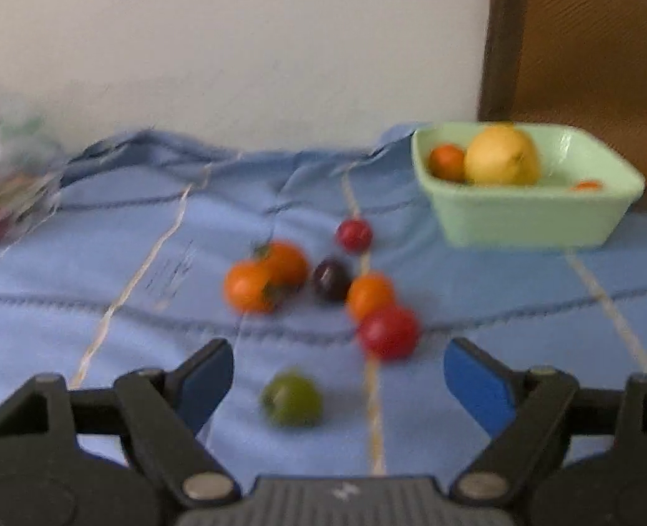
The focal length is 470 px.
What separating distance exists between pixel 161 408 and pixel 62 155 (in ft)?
1.460

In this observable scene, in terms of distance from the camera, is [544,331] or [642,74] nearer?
[544,331]

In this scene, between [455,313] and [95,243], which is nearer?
[455,313]

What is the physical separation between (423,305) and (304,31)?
30.6 cm

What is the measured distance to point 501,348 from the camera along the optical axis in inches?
9.20

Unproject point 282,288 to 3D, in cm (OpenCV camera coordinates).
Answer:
(-2.4, 1.5, 27.2)

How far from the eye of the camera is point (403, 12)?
41.2 centimetres

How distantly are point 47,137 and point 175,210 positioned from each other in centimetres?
18.7

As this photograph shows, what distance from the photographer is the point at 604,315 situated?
249mm

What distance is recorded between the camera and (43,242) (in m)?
0.352

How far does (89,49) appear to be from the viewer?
409 mm

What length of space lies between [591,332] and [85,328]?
0.984ft

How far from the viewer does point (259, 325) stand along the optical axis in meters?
0.260

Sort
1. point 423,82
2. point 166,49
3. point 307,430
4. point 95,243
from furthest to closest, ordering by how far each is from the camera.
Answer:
point 423,82 → point 166,49 → point 95,243 → point 307,430

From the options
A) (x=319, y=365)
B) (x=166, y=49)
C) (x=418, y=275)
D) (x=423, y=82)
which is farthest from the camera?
(x=423, y=82)

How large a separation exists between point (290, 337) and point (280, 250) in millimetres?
56

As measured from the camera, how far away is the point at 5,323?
255mm

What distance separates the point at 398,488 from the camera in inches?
2.35

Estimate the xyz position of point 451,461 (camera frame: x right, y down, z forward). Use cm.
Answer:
(5.3, 8.4, 17.8)

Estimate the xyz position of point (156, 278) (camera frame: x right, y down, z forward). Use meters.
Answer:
(-0.113, 0.012, 0.302)

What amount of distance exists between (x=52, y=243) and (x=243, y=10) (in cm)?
28.2

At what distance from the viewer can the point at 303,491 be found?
0.195 ft
